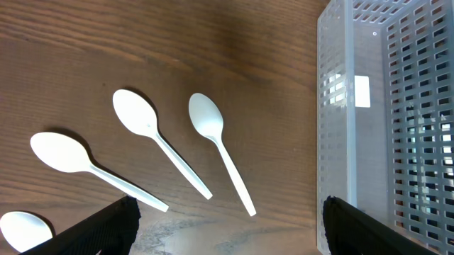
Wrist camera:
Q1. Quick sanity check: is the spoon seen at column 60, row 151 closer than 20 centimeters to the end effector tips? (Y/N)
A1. N

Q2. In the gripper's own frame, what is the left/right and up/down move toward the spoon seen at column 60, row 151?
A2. left: 19.3 centimeters and down: 6.8 centimeters

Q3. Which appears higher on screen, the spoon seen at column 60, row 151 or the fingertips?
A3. the spoon seen at column 60, row 151

